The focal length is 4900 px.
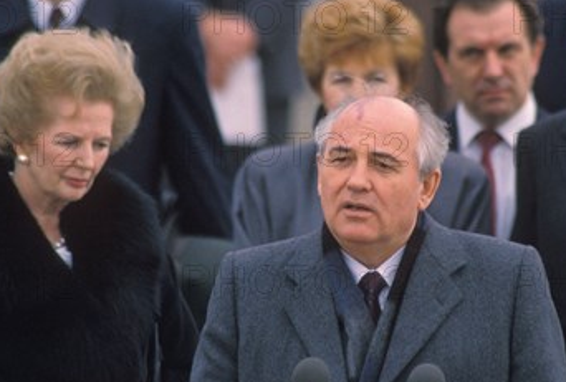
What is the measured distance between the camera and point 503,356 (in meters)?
10.5

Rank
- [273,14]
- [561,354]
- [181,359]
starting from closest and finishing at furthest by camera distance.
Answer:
1. [561,354]
2. [181,359]
3. [273,14]

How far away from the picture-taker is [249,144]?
1709 centimetres

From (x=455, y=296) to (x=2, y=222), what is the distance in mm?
1934

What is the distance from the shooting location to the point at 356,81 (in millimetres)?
13992

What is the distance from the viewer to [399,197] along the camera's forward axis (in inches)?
423

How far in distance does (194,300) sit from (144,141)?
3.15ft

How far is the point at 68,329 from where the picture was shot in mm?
12173

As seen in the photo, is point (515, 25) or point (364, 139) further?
point (515, 25)

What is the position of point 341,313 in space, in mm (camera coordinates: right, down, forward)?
(128, 267, 10684)

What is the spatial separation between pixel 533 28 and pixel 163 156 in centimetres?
118

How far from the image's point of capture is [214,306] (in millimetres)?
10756

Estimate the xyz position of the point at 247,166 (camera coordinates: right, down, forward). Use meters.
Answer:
(-0.10, -0.07, 13.58)

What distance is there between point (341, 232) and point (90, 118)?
1855 millimetres

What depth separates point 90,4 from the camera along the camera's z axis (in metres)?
14.8

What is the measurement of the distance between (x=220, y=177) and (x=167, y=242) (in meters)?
0.61

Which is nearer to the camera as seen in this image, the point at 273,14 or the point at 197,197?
the point at 197,197

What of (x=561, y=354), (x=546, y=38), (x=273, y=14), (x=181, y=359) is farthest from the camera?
(x=273, y=14)

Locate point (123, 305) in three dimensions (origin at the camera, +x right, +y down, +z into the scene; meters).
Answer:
(-0.40, 0.29, 12.32)

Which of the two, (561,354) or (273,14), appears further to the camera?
(273,14)

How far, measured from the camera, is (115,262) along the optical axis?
40.6 feet

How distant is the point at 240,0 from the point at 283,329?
8.17 m

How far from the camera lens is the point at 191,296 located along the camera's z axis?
538 inches
